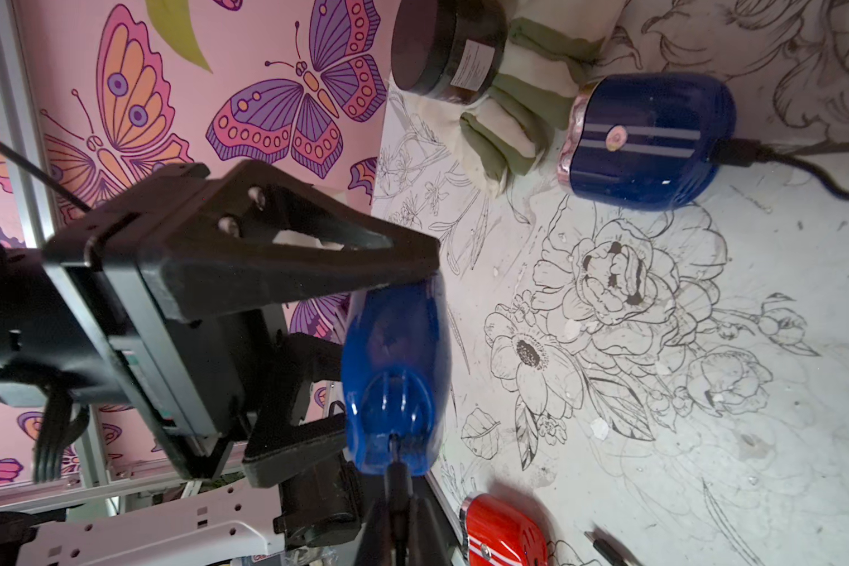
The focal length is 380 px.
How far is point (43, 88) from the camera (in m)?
0.413
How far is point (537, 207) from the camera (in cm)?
26.2
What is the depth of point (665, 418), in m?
0.192
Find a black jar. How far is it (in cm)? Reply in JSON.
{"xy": [450, 29], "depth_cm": 25.2}
